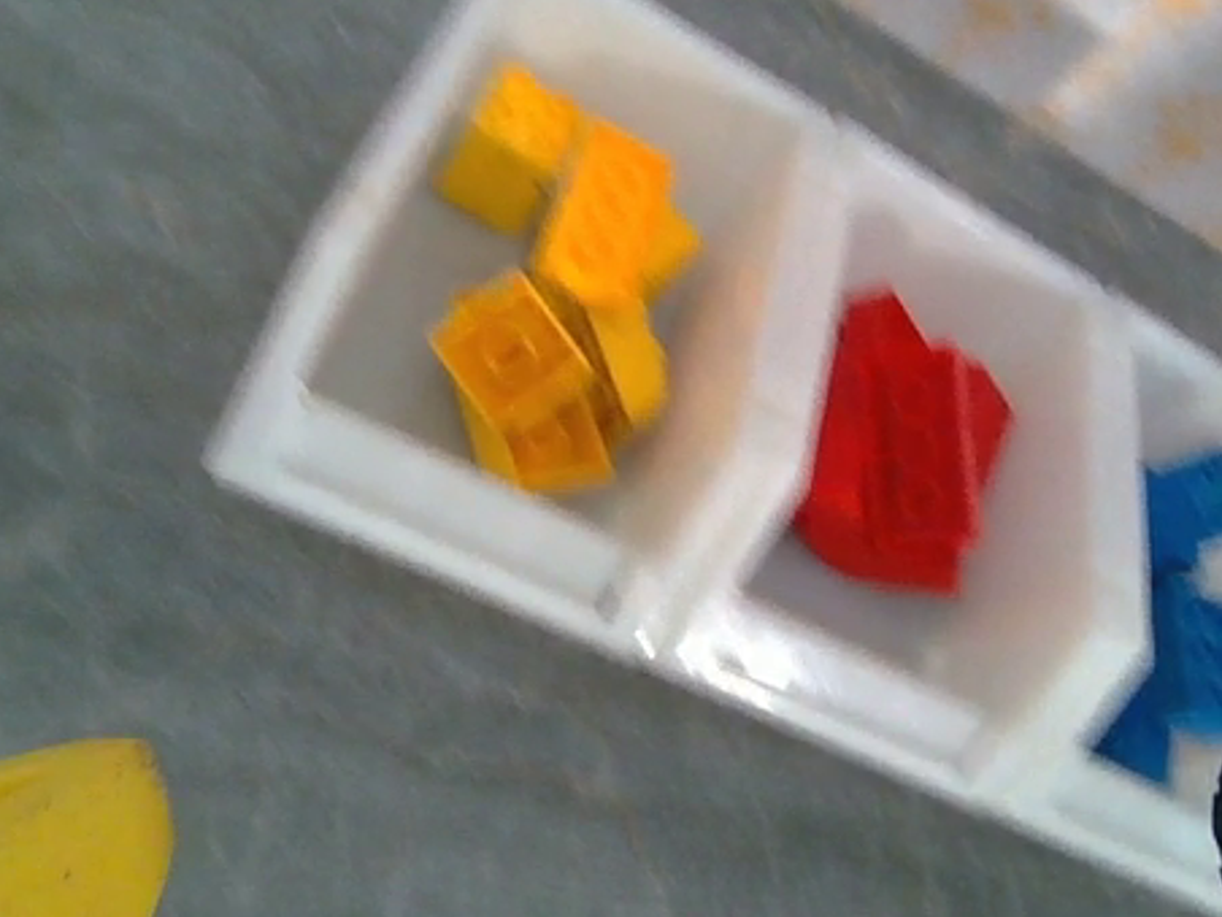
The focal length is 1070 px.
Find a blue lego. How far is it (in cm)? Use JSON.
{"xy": [1201, 501], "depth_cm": 36.7}
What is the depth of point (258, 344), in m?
0.303
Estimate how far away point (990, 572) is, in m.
0.354
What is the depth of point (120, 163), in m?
0.308
